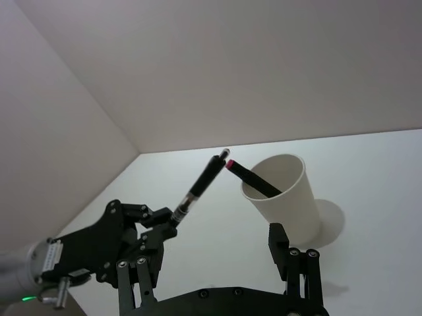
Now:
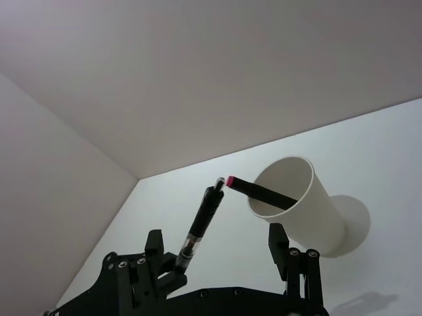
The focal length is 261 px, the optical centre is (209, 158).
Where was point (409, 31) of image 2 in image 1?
[414, 64]
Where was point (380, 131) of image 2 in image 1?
[371, 149]
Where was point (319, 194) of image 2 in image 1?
[304, 190]
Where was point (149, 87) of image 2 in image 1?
[169, 67]
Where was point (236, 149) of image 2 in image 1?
[238, 141]
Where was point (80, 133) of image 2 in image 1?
[93, 98]
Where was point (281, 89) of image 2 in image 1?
[291, 93]
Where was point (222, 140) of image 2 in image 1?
[227, 130]
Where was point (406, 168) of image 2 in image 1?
[385, 184]
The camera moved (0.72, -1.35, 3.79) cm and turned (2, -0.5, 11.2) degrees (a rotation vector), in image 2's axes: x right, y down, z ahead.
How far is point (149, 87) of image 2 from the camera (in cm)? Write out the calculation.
Same point in image 1: (169, 67)
Lens distortion: small
Corrected for the turn = (169, 67) rotated by (-2, 0.5, -11.2) degrees = (156, 86)
Shift in x = 156 − 149 = 7 px, too small to triangulate
Estimated depth ≈ 58.8 cm
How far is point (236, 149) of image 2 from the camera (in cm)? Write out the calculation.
Same point in image 1: (238, 141)
Lens distortion: small
Corrected for the turn = (238, 141) rotated by (-2, 0.5, -11.2) degrees = (237, 145)
Shift in y = 145 − 149 = -4 px, too small to triangulate
Estimated depth ≈ 64.7 cm
